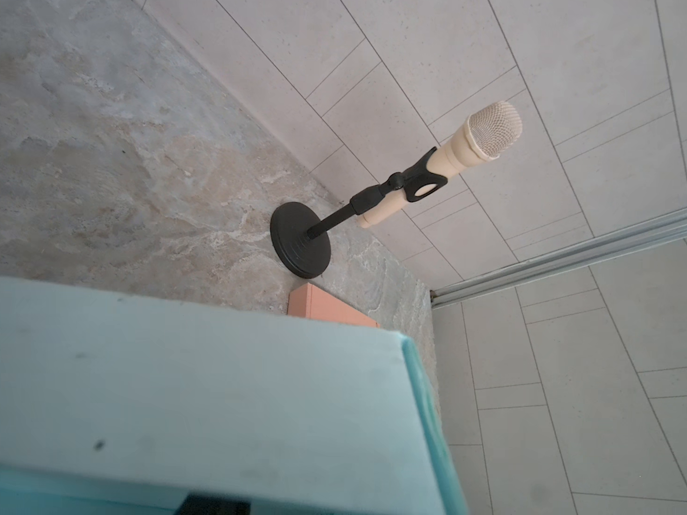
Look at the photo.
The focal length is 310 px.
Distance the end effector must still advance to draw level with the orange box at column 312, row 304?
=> about 10.6 in
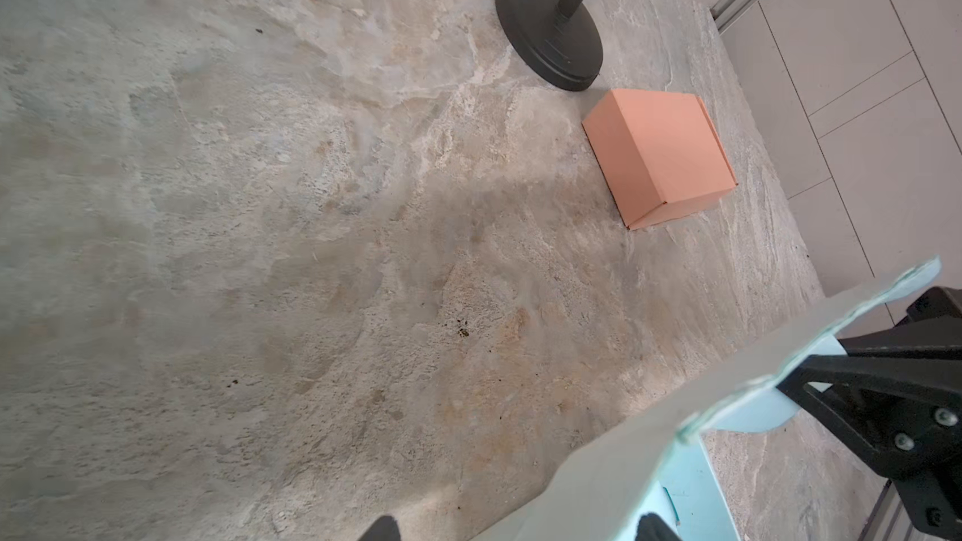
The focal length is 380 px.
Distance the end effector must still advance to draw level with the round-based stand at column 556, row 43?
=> about 13.4 in
